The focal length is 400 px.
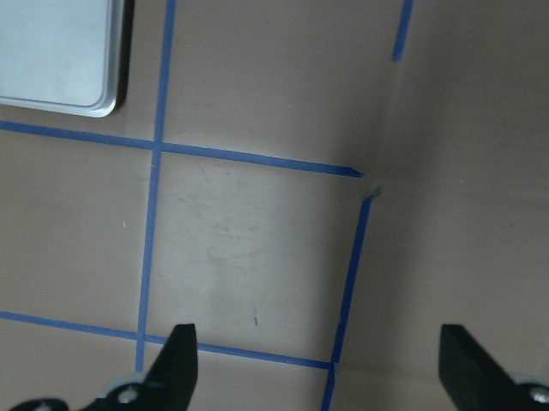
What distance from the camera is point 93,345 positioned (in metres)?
0.512

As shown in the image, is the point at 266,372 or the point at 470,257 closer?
the point at 470,257

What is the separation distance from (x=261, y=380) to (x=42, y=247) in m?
0.317

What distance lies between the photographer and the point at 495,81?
0.414 meters

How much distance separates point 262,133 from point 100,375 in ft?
1.245

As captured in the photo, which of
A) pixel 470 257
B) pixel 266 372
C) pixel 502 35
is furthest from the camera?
pixel 266 372

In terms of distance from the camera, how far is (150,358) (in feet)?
1.686

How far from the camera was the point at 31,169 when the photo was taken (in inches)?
17.98

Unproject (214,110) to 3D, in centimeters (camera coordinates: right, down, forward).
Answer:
(-7.2, -10.2, 43.2)

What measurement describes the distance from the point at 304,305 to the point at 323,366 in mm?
87

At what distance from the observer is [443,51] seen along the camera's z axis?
0.408 m

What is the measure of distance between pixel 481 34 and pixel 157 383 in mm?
436

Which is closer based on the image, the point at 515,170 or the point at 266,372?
the point at 515,170

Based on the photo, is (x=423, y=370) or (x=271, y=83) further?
(x=423, y=370)

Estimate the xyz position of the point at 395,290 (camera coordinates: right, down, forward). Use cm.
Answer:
(13.6, 10.3, 47.8)

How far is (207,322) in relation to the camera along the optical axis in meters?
0.498

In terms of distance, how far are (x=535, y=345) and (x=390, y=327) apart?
0.591 feet

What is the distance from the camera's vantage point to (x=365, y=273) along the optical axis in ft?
1.554

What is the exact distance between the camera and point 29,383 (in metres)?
0.530

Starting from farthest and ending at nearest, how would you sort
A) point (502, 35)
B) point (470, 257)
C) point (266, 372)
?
point (266, 372) → point (470, 257) → point (502, 35)

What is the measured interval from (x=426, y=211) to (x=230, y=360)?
30.3cm

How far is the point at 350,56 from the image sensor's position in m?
0.413

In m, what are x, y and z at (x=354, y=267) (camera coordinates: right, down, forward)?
(0.086, 0.075, 0.472)
